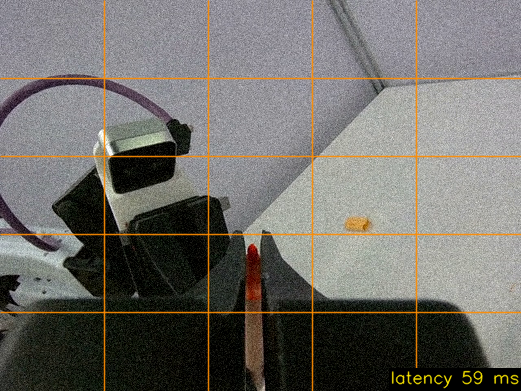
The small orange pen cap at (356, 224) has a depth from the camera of 21.4 inches.
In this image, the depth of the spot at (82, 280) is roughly 12.7 inches.
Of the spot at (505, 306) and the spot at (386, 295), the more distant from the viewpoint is the spot at (386, 295).
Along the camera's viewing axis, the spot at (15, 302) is 17.5 inches out.
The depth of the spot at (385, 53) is 32.1 inches.
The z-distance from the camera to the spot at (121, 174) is 7.7 inches.
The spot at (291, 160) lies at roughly 34.0 inches from the camera.
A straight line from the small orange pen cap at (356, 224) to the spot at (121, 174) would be 17.0 inches long.
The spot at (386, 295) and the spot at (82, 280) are 14.7 inches apart.
